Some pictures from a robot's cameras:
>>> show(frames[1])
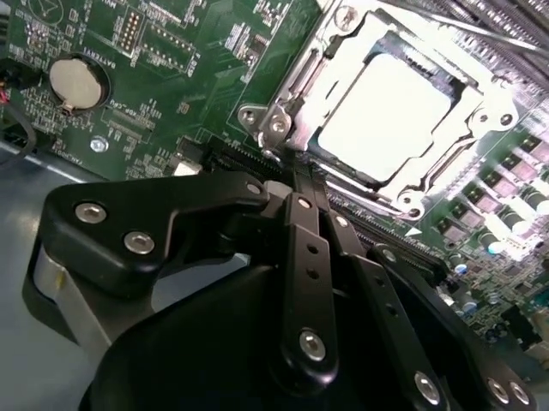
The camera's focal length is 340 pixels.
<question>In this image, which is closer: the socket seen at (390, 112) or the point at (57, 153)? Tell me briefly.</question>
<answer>The socket seen at (390, 112), I think.</answer>
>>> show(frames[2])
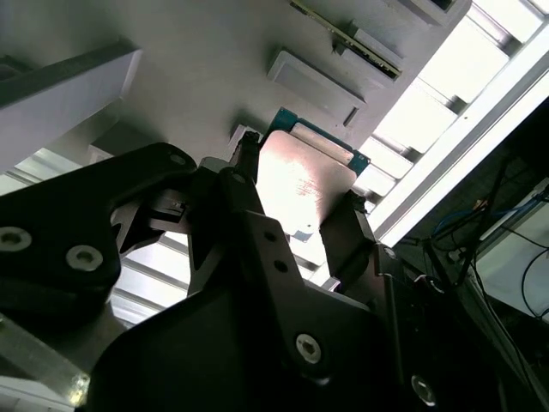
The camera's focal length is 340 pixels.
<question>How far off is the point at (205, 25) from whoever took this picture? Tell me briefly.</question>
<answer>Roughly 183 mm.</answer>
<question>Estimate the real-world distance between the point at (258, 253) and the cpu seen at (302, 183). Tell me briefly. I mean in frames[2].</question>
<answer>Just about 77 mm.</answer>
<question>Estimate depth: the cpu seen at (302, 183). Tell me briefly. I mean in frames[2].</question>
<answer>151 mm from the camera.</answer>
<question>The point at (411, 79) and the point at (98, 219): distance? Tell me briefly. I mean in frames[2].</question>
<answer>Best guess: 185 mm.</answer>
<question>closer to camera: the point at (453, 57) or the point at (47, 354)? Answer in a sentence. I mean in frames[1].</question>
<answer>The point at (453, 57) is nearer.</answer>
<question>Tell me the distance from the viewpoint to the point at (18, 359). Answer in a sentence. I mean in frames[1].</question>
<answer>Its depth is about 235 mm.</answer>
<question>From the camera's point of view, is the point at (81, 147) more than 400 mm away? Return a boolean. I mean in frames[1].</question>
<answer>False</answer>
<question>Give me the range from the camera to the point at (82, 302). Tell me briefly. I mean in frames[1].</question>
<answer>Roughly 66 mm from the viewpoint.</answer>
